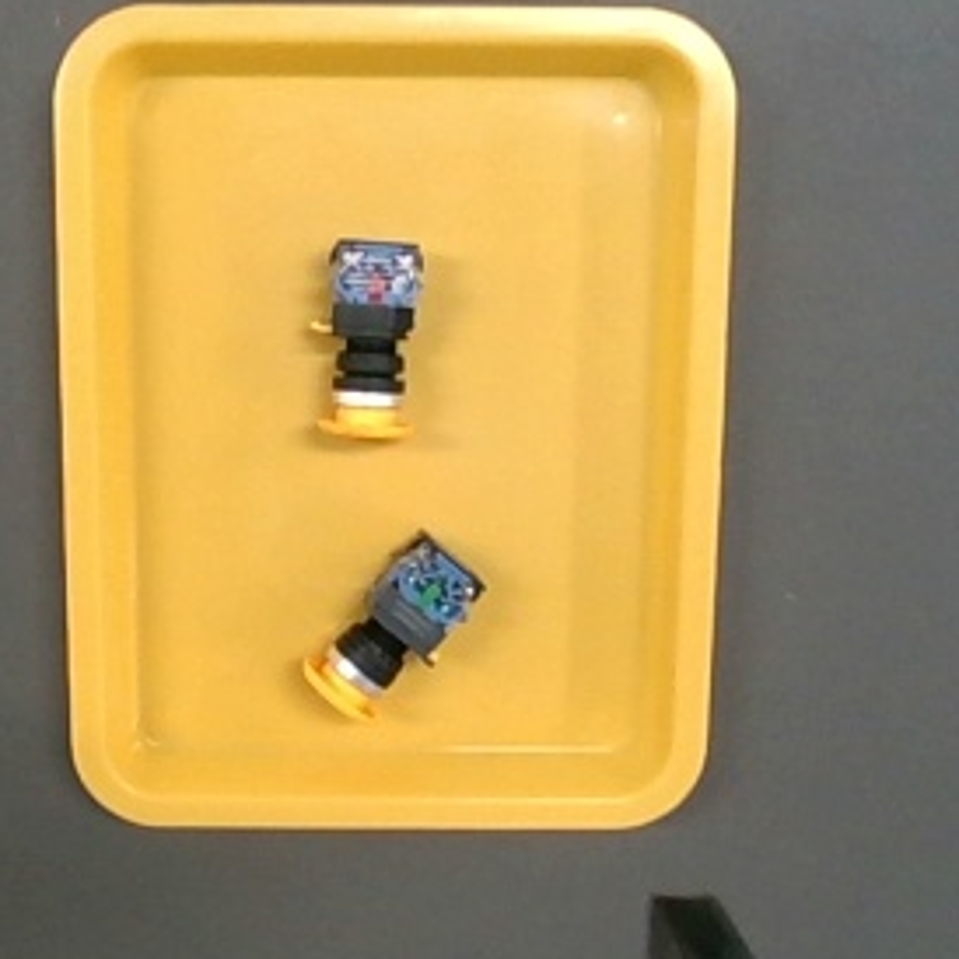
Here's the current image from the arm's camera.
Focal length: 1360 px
Query: For a two-finger grasp, how wide is the yellow tray?
A) 0.138 meters
B) 0.263 meters
Result: B
